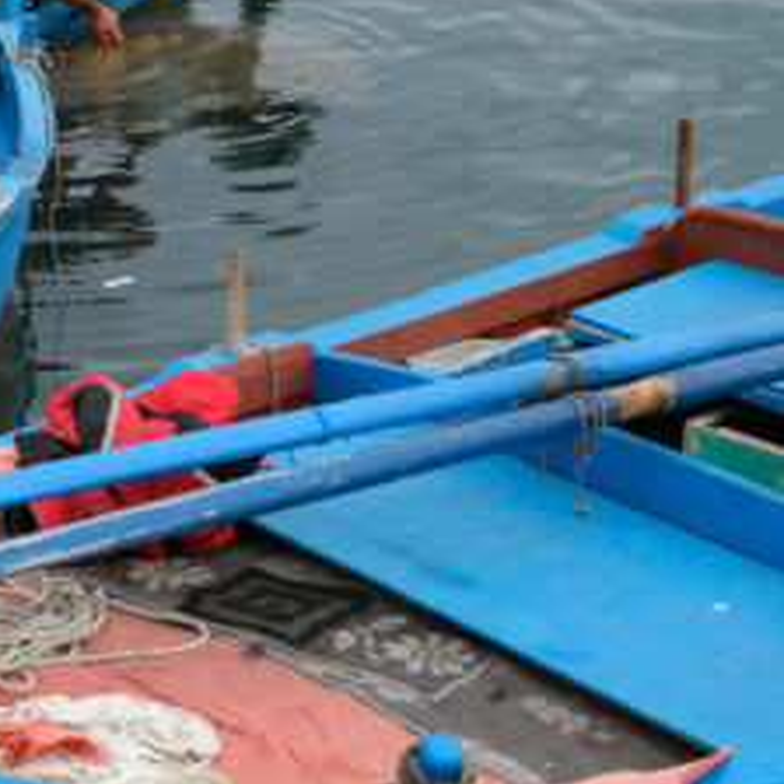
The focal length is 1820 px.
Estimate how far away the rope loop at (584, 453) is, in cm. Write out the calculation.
Edges: (590, 392), (583, 516)
Physical size ≈ 36.8 cm
Size in pixels = √((590 - 583)² + (516 - 392)²) = 124 px
Depth = focal length × physical size / size in pixels = 1820 × 36.8 / 124 = 540.1 cm
